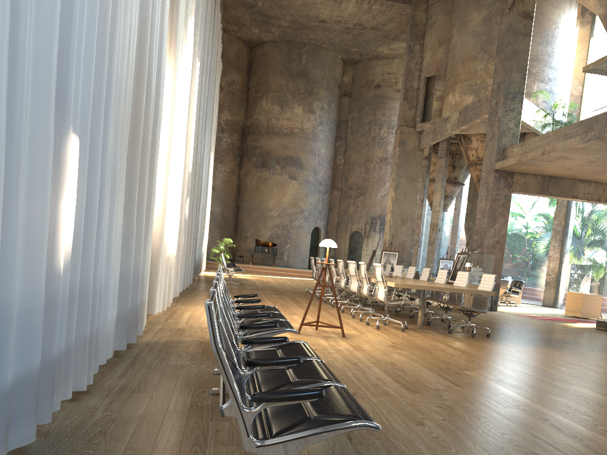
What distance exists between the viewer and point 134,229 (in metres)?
4.48

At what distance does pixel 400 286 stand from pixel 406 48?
16.5 meters

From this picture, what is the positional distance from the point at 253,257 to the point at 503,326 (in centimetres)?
1720

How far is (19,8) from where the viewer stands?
203 cm

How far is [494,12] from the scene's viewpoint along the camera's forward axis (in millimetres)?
18420

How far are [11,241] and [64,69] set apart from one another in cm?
96

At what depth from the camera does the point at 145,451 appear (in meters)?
2.49

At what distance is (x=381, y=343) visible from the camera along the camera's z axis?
22.2 ft

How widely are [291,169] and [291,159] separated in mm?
539

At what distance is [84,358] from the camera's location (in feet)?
10.3

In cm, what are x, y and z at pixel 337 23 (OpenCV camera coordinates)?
(152, -909, 2530)

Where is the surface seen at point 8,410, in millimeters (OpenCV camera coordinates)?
(-1163, 717, 2014)

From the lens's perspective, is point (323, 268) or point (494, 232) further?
point (494, 232)

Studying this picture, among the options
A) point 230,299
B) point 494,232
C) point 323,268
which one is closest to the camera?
point 230,299

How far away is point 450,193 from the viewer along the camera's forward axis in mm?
23882

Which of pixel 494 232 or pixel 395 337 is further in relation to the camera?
pixel 494 232

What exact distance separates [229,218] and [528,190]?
1664 cm

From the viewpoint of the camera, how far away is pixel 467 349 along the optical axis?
6.90m

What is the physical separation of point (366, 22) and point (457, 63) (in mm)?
7024

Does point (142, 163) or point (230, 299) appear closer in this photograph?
point (142, 163)

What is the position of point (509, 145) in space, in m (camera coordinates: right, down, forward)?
(5.58, -2.18, 14.83)

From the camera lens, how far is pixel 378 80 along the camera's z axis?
94.5 feet

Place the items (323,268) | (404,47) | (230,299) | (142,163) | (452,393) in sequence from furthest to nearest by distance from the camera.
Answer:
(404,47)
(323,268)
(230,299)
(142,163)
(452,393)
